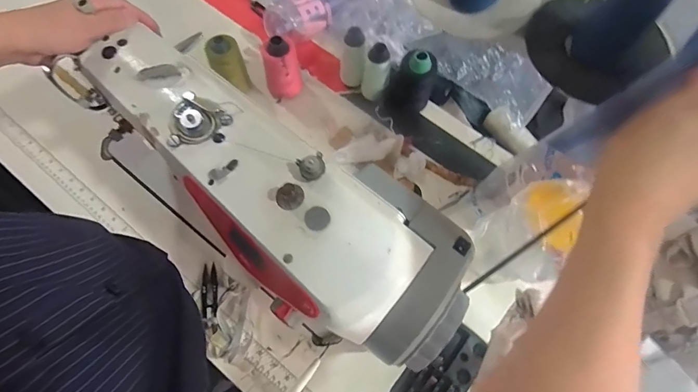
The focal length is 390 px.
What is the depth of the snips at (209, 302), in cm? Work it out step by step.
Edges: (212, 263), (213, 334)
Actual span ≈ 10.0 cm
Apparent span = √((213 − 212)² + (334 − 263)²) = 71 px
Distance from the camera = focal length × actual span / apparent span = 390 × 10.0 / 71 = 54.9 cm
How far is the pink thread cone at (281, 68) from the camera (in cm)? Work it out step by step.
Edges: (276, 35), (288, 99)
Actual span ≈ 10.5 cm
Apparent span = √((288 − 276)² + (99 − 35)²) = 65 px
Distance from the camera = focal length × actual span / apparent span = 390 × 10.5 / 65 = 63.0 cm
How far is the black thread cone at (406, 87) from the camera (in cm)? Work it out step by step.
Edges: (423, 49), (391, 116)
Actual span ≈ 12.0 cm
Apparent span = √((423 − 391)² + (116 − 49)²) = 74 px
Distance from the camera = focal length × actual span / apparent span = 390 × 12.0 / 74 = 63.2 cm
